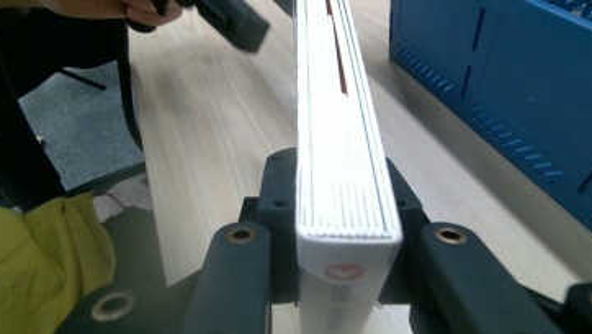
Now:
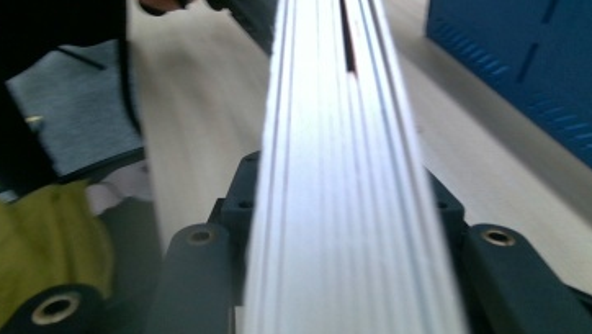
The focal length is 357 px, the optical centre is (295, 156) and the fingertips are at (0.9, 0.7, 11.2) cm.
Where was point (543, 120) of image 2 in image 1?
[483, 129]
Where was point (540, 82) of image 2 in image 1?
[476, 98]
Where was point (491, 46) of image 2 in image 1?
[439, 68]
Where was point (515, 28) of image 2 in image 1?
[454, 53]
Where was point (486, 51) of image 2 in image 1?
[436, 72]
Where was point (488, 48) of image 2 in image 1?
[437, 69]
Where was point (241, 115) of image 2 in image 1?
[228, 131]
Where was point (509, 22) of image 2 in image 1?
[449, 48]
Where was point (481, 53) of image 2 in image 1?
[433, 73]
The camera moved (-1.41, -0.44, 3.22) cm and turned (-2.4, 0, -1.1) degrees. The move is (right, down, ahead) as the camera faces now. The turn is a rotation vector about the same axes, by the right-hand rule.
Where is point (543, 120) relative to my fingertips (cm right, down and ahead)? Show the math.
Same point in image 1: (483, 129)
Lens distortion: small
With the camera's turn undone = (483, 129) rotated by (2.4, 0, 1.1) degrees = (484, 118)
Parallax in x = 484 - 543 = -59 px
Pixels from centre = 484 - 295 = 189 px
Depth = (focal length × move right - pixels from centre × move ahead) / parallax = (357 × (-1.41) - 189 × 3.22) / (-59) = (-503.37 - 608.58) / (-59) = -1111.95 / (-59) = 18.8 cm
Right of the camera = (x - centre x) × depth / focal length = (543 - 295) × 18.8 / 357 = 13.1 cm
Down from the camera = (y - centre y) × depth / focal length = (120 - 156) × 18.8 / 357 = -1.9 cm
From the fingertips = (right, down, depth) - fingertips = (13.1, -1.9, 18.8) - (0.9, 0.7, 11.2) = (12.2, -2.6, 7.6) cm
Between the fingers? no
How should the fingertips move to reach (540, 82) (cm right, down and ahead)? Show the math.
Same point in image 1: (476, 98)
Lens distortion: small
With the camera's turn undone = (476, 98) rotated by (2.4, 0, 1.1) degrees = (479, 86)
Parallax in x = 479 - 540 = -61 px
Pixels from centre = 479 - 295 = 184 px
Depth = (focal length × move right - pixels from centre × move ahead) / parallax = (357 × (-1.41) - 184 × 3.22) / (-61) = (-503.37 - 592.48) / (-61) = -1095.85 / (-61) = 18.0 cm
Right of the camera ≈ 12.5 cm
Down from the camera ≈ -3.8 cm
From the fingertips = (right, down, depth) - fingertips = (12.5, -3.8, 18.0) - (0.9, 0.7, 11.2) = (11.6, -4.5, 6.8) cm
Between the fingers? no
